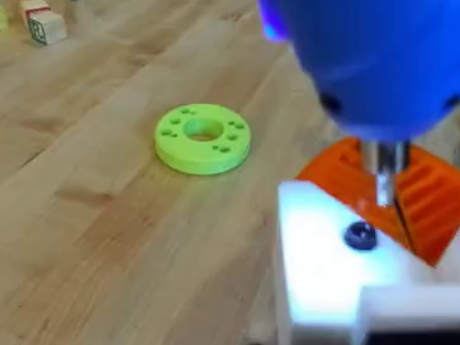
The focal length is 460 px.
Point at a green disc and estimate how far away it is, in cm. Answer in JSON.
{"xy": [203, 135], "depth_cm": 44.8}
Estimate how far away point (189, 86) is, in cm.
52.1
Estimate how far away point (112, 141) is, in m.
0.432
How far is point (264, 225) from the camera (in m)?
0.367
